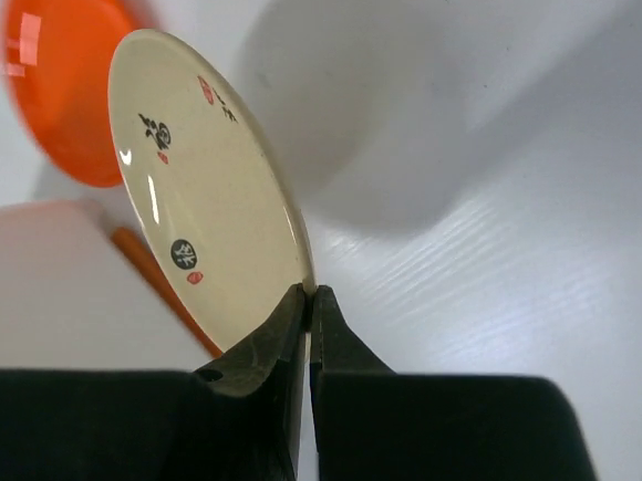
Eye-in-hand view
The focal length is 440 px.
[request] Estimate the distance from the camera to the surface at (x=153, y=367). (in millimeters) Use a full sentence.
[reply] The surface at (x=153, y=367) is at a depth of 299 mm.
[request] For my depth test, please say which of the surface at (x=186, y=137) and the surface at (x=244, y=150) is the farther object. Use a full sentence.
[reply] Between the surface at (x=186, y=137) and the surface at (x=244, y=150), the object deeper in the scene is the surface at (x=186, y=137).
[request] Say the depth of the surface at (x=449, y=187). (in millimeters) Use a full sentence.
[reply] The distance from the camera to the surface at (x=449, y=187) comes out to 223 mm.
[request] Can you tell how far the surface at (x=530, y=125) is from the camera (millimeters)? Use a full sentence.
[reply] The distance between the lens and the surface at (x=530, y=125) is 196 mm.
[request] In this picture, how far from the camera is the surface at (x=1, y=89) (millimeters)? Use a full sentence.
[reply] The surface at (x=1, y=89) has a depth from the camera of 353 mm.
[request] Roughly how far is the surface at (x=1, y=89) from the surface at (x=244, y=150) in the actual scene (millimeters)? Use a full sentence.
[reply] distance from the surface at (x=1, y=89) to the surface at (x=244, y=150) is roughly 309 mm
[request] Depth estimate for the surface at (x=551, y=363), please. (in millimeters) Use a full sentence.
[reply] The camera sees the surface at (x=551, y=363) at a depth of 235 mm.
